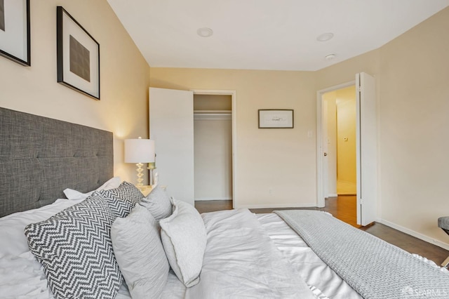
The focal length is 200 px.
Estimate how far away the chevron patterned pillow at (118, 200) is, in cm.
104.4
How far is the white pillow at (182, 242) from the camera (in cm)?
85.0
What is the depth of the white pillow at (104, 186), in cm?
114.3
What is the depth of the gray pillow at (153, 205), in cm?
112.7
